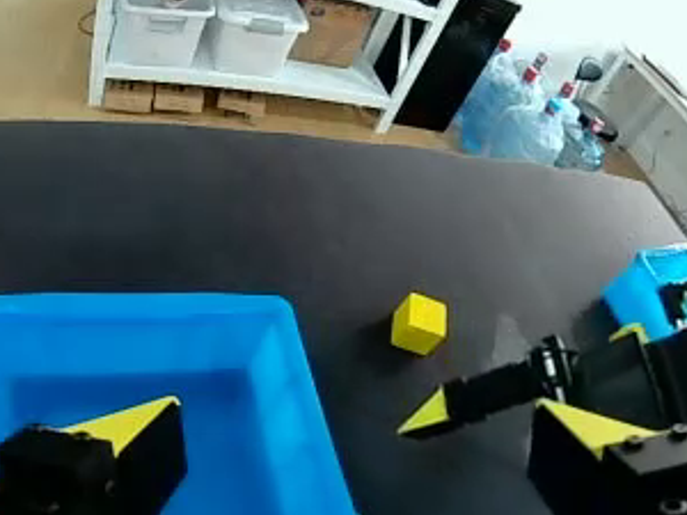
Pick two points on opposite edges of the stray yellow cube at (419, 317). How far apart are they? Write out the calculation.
Physical size: about 4.4 cm
Edge pixels: (419, 294), (419, 353)
Apparent size = 353 - 294 = 59 px
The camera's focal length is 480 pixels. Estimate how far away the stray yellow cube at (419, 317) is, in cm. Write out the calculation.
Depth = focal length * physical size / apparent size = 480 * 4.4 / 59 = 35.8 cm
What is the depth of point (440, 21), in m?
1.562
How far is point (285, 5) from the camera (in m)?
1.498
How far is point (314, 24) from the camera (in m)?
1.586
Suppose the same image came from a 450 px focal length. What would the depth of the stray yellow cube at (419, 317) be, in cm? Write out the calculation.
Depth = focal length * physical size / apparent size = 450 * 4.4 / 59 = 33.6 cm
